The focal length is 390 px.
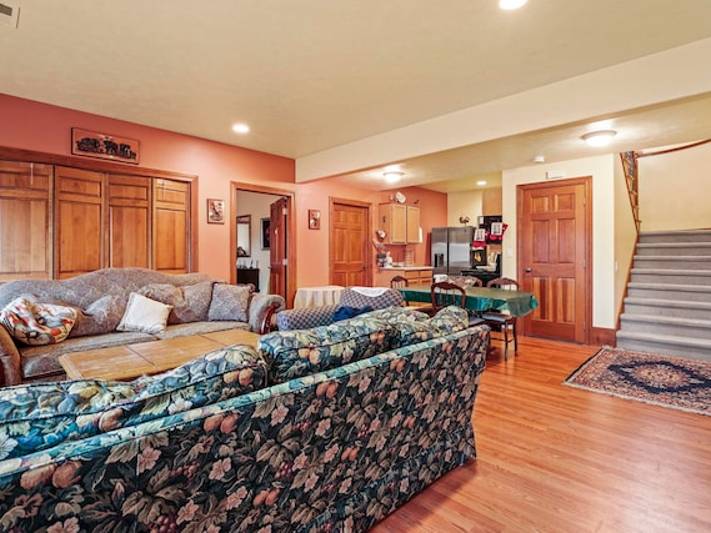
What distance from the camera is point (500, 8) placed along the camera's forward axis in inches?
87.6

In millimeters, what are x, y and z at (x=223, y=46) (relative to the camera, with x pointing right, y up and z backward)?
(-889, 1475, -2638)

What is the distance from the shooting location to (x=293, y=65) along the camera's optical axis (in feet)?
9.48

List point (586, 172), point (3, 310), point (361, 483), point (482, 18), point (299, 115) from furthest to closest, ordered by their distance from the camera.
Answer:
point (586, 172) → point (299, 115) → point (3, 310) → point (482, 18) → point (361, 483)

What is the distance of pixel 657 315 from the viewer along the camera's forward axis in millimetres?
4984

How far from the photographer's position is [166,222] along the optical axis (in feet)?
14.6

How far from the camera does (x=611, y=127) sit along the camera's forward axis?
3.82 m

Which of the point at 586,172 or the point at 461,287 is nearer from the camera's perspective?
the point at 461,287

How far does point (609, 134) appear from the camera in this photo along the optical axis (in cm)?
396

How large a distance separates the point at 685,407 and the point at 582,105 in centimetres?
241

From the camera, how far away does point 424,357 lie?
180 cm

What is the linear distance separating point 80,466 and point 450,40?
283 cm

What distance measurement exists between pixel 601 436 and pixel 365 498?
5.85ft

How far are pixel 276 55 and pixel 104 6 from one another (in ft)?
3.34

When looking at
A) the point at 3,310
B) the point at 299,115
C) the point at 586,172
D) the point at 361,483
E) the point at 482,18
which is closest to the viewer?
the point at 361,483

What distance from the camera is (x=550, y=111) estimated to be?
10.4 feet

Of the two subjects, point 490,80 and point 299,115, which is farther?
point 299,115

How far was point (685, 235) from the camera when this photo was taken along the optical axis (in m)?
6.08

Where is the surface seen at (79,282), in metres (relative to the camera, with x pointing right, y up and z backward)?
(-2.53, -0.15, -3.59)

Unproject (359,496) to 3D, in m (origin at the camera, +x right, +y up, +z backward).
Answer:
(0.02, -0.97, -1.67)

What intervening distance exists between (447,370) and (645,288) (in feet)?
15.7

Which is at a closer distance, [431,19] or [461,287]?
[431,19]

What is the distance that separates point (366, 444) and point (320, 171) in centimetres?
414
